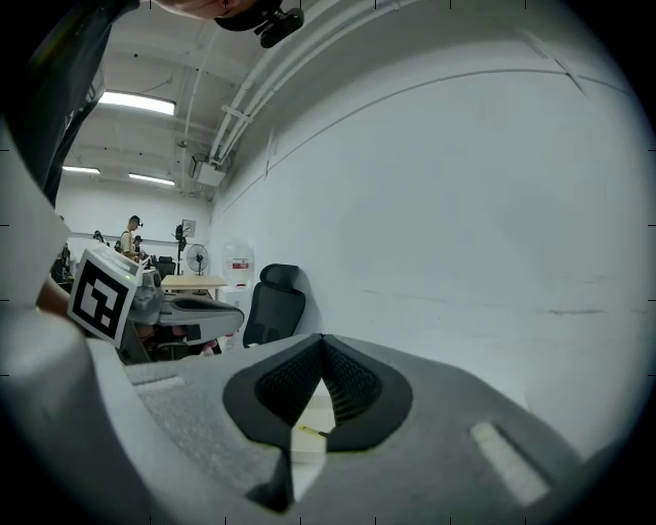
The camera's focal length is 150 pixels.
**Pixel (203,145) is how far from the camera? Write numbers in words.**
One hundred ninety-nine centimetres

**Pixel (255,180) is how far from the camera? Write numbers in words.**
One hundred sixty-six centimetres

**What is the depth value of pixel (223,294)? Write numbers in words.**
One hundred thirty-two centimetres

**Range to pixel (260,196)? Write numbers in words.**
One hundred fifty-two centimetres

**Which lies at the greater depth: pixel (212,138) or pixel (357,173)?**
Pixel (212,138)

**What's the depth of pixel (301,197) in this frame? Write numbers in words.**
One hundred five centimetres

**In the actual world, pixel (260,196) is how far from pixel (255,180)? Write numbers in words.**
Thirty-five centimetres

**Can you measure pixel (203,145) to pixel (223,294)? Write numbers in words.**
Two hundred eighty-six centimetres

